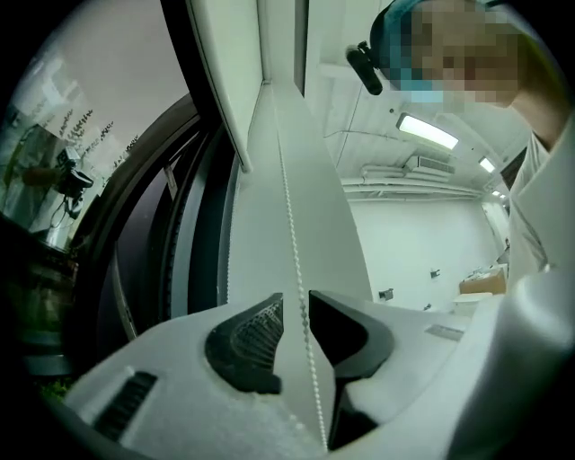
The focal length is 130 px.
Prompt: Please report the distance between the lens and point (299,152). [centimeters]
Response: 29.5 centimeters.

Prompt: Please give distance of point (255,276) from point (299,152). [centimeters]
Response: 28.3 centimeters.

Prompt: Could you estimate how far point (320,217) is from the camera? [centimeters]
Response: 23.1 centimeters.

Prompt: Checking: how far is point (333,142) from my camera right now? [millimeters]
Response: 1340 millimeters.

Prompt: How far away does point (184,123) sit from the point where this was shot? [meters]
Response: 0.245 meters.

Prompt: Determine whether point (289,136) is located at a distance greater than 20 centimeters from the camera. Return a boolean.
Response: True

